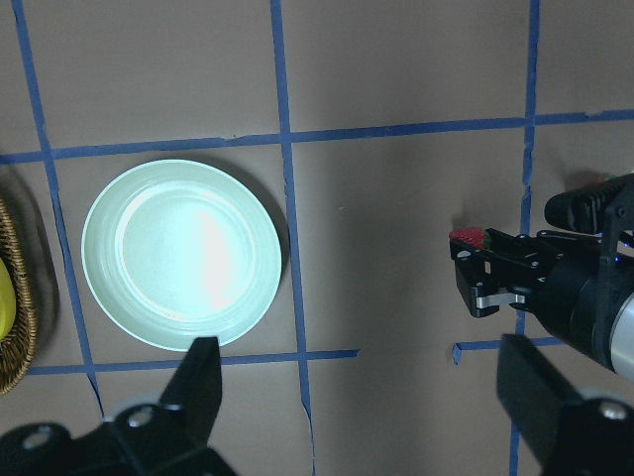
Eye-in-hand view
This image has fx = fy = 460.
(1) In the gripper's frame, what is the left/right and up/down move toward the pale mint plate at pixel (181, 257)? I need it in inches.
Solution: Left 6.5 inches, down 1.9 inches.
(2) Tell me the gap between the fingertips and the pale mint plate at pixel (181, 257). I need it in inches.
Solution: 13.9 inches.
